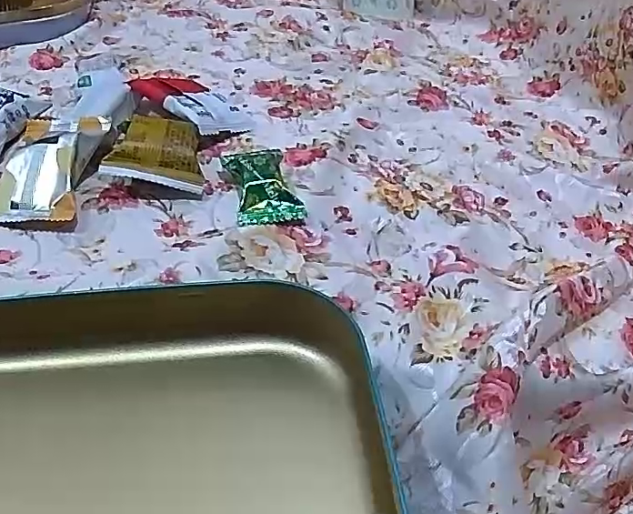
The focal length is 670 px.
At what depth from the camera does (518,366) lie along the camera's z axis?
0.899 ft

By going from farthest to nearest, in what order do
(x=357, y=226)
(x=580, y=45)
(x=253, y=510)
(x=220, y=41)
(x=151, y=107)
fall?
1. (x=220, y=41)
2. (x=580, y=45)
3. (x=151, y=107)
4. (x=357, y=226)
5. (x=253, y=510)

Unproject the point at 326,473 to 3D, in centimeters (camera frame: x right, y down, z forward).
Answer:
(0.5, 7.9, 24.4)

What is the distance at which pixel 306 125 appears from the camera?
42.0cm

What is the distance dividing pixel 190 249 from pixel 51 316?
2.80 inches

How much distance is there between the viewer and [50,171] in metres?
0.331

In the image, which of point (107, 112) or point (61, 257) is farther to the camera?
point (107, 112)

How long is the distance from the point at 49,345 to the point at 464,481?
0.183m

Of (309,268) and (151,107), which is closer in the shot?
(309,268)

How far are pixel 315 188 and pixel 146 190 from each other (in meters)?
0.089

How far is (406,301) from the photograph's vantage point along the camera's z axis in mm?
308

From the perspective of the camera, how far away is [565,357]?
0.298 metres

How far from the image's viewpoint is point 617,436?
31.0cm

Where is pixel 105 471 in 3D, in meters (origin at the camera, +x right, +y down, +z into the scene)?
(-0.078, 0.080, 0.237)

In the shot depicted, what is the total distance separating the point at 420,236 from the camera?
348 millimetres

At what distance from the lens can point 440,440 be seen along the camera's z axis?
0.267m

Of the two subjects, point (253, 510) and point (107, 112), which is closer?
point (253, 510)

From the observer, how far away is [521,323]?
0.284 meters

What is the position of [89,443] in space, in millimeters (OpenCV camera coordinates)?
(-87, 72, 246)

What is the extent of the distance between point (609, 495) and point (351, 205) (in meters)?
0.197

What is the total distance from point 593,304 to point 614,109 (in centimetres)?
19.5

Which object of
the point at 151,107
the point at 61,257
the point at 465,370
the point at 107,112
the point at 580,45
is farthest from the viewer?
the point at 580,45

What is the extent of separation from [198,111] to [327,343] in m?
0.178
